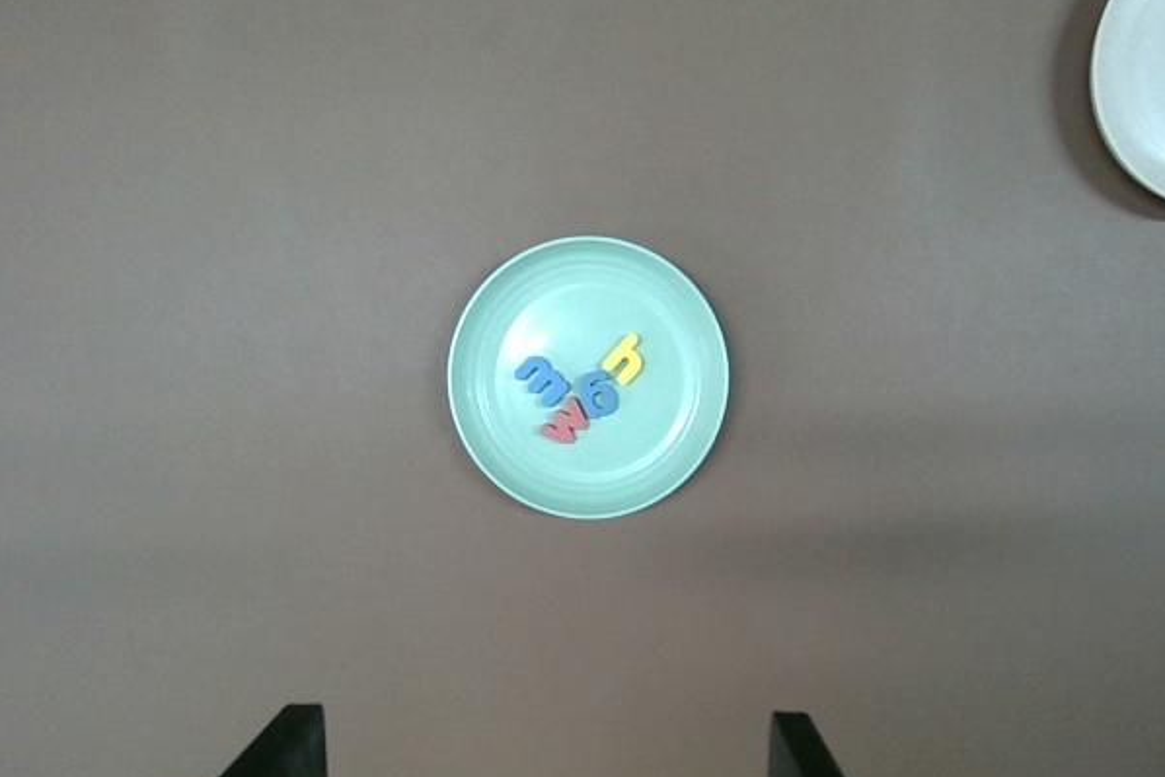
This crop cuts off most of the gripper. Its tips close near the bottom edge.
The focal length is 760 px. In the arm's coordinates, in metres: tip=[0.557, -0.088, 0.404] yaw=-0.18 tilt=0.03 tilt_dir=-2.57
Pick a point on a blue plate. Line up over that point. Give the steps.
Blue plate: pixel (587, 435)
Where the gripper would land: (594, 490)
Error right in the image ≈ -0.004 m
Error up in the image ≈ 0.041 m
Image right, in the arm's axes = (cos(yaw), sin(yaw)) = (cos(-0.18), sin(-0.18)) = (0.984, -0.179)
Image up, in the arm's axes = (-sin(yaw), cos(yaw)) = (0.179, 0.984)
Move = error right · image right + error up · image up = -0.004 · (0.984, -0.179) + 0.041 · (0.179, 0.984) = (0.003, 0.041) m
Target = tip + move = (0.557, -0.088) + (0.003, 0.041) = (0.560, -0.047) m
Distance to move = √(0.003² + 0.041²) = 0.041 m
Lined up already (within 0.02 m)? 0.041 ≥ 0.02, so no
